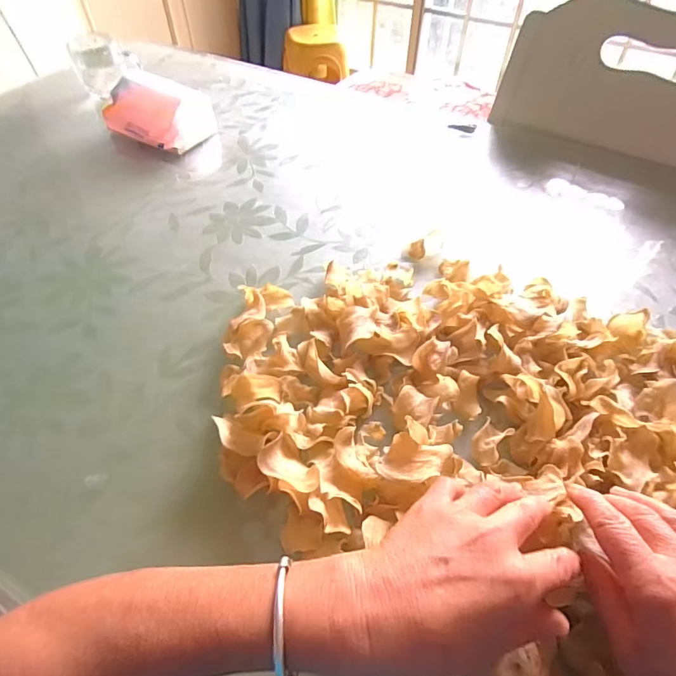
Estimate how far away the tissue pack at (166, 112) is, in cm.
66.0
